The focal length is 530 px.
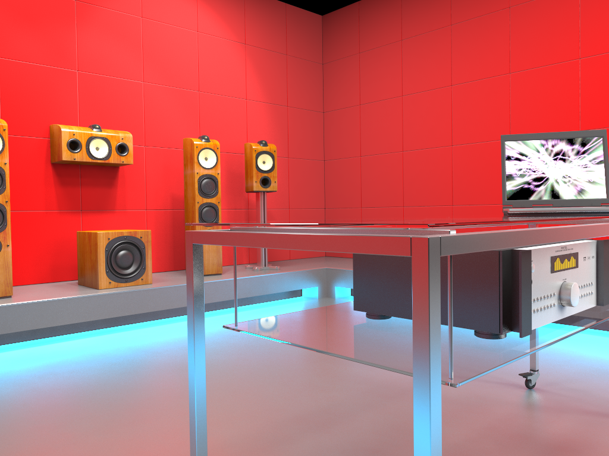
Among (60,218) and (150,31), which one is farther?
(150,31)

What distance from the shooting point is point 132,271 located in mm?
3420

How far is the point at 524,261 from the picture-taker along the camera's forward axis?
0.86 meters

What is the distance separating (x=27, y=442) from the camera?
1.66 metres

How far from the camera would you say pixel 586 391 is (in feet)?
6.68

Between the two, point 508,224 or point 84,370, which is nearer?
point 508,224

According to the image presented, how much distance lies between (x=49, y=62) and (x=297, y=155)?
2.36 meters

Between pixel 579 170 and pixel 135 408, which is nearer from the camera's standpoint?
pixel 579 170

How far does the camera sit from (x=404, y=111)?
4.74m

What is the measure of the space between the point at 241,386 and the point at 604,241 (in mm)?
1500

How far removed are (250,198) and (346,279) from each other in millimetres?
1236

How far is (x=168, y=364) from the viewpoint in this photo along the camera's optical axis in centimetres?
249

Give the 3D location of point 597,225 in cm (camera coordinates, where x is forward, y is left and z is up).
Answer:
(101, -56, 0)

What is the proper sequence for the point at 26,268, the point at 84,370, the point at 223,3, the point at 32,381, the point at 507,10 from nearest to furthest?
the point at 32,381
the point at 84,370
the point at 26,268
the point at 507,10
the point at 223,3

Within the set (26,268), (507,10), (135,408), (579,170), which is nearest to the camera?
(579,170)

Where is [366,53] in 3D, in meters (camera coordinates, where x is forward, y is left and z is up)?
(5.04, -0.59, 1.67)

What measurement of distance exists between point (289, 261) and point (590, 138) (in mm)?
3457

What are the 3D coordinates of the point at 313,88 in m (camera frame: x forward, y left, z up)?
(5.37, -0.09, 1.43)

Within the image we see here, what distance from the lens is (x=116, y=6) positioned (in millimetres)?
3962

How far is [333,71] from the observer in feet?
17.6

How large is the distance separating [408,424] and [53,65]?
3.34m

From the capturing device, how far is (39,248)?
11.8 feet

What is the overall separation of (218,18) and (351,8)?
138 centimetres
